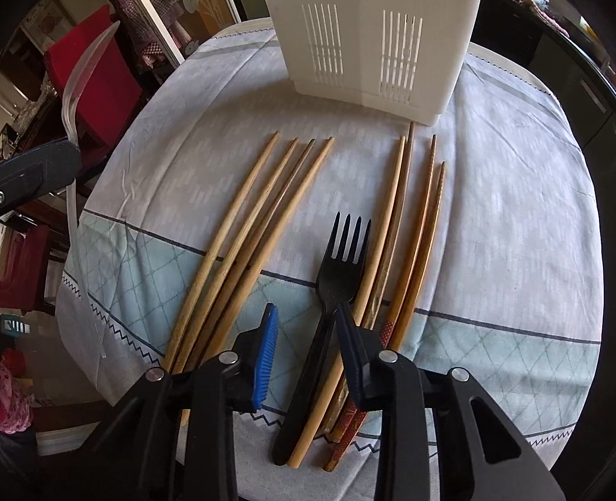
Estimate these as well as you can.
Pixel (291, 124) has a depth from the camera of 19 cm.
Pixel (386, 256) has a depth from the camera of 14 cm.
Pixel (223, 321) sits 15 cm from the camera.
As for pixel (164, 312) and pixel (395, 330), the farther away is pixel (164, 312).
